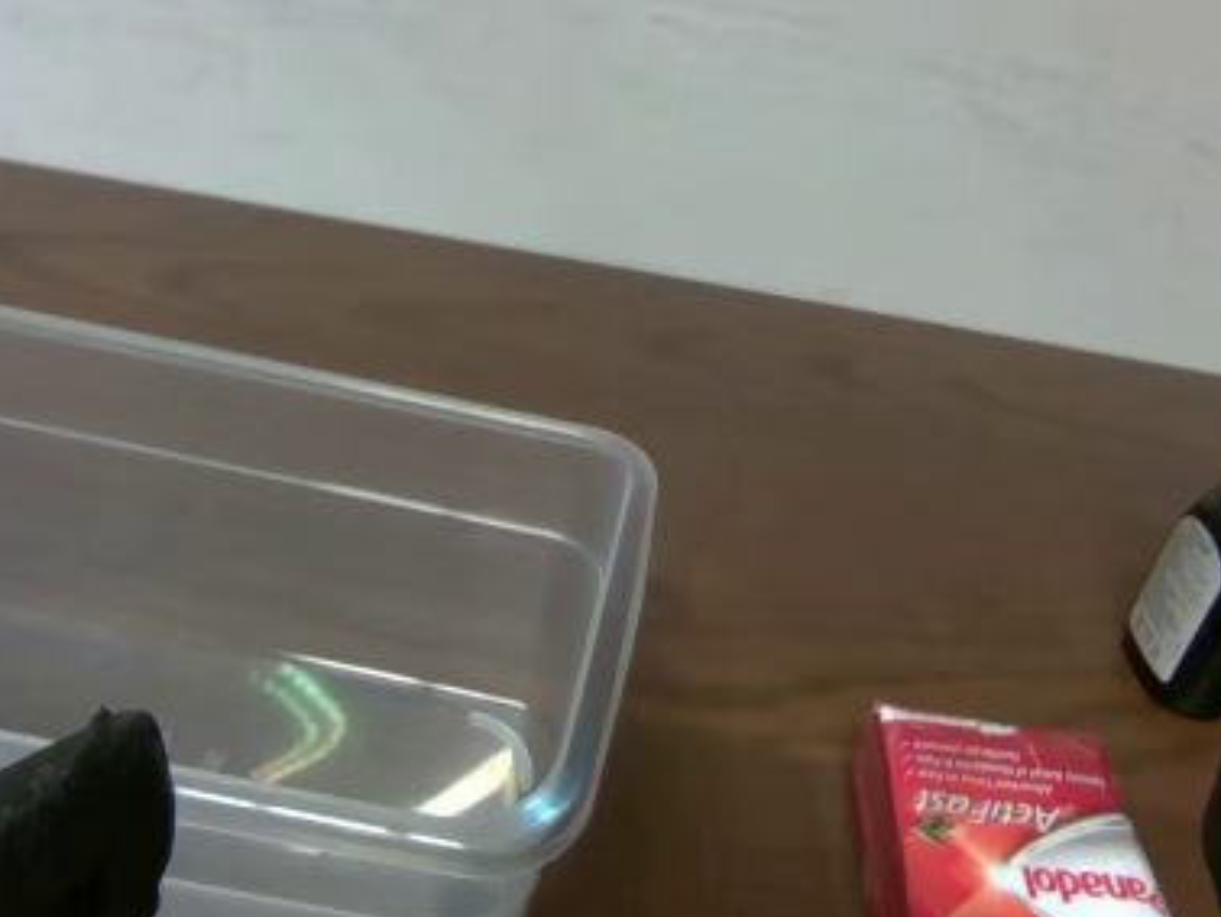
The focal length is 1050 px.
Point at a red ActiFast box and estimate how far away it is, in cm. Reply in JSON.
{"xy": [1015, 905], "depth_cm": 24.7}
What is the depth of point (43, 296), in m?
0.47
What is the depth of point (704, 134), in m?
0.57
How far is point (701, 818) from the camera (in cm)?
29.7
